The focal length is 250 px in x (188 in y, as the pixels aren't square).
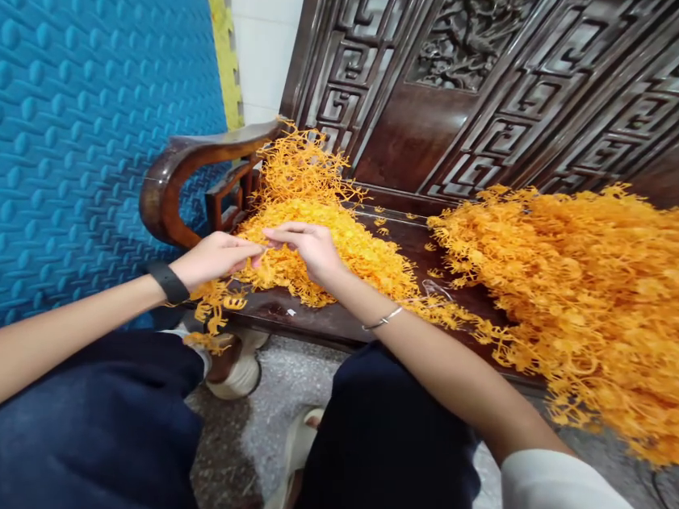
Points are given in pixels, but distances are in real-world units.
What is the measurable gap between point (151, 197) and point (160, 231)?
0.049 meters

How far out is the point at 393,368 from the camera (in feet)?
0.961

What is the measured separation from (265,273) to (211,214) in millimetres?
148

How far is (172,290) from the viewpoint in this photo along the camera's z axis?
0.622 ft

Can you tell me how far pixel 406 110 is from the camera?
0.551 m

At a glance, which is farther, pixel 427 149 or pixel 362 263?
pixel 427 149

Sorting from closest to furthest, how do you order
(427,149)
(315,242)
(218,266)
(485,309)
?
(218,266) < (315,242) < (485,309) < (427,149)

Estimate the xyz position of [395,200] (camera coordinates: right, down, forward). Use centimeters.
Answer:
(14.8, -20.0, 73.9)

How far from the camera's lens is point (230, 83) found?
49.4 cm

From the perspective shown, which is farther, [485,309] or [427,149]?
[427,149]

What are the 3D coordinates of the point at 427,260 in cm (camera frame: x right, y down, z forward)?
(18.2, 1.6, 60.4)

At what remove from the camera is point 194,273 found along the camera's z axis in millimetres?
203

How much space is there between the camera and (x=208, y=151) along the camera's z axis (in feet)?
0.875

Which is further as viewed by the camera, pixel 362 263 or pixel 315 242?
pixel 362 263

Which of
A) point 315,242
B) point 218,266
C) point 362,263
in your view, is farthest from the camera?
point 362,263

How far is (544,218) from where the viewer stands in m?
0.545

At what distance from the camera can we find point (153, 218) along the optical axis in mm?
216

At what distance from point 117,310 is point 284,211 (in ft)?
1.073

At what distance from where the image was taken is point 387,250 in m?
0.492

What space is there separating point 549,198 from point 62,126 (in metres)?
0.728

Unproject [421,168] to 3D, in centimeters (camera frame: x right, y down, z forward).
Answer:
(19.4, -28.4, 66.7)

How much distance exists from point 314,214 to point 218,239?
0.234m

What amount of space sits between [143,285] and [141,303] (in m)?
0.018
